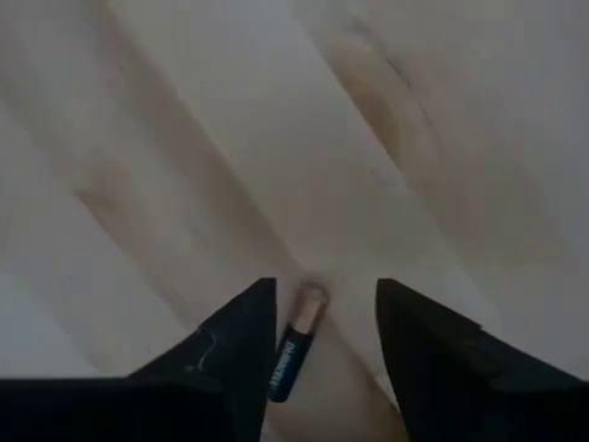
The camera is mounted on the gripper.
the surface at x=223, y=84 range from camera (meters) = 0.120
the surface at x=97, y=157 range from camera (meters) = 0.135
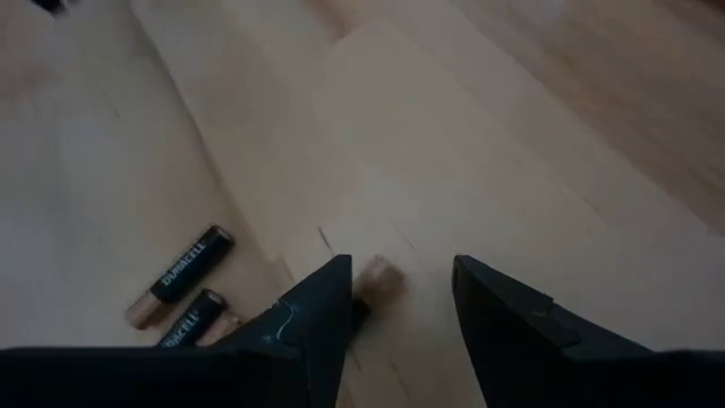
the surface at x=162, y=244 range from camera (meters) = 0.143
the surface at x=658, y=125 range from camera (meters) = 0.113
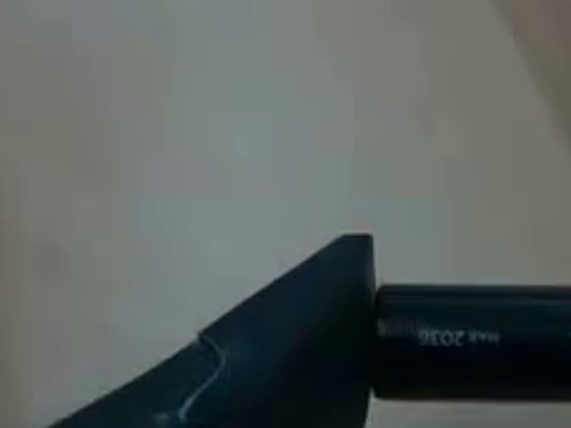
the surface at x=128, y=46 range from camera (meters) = 0.183
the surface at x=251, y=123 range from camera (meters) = 0.168
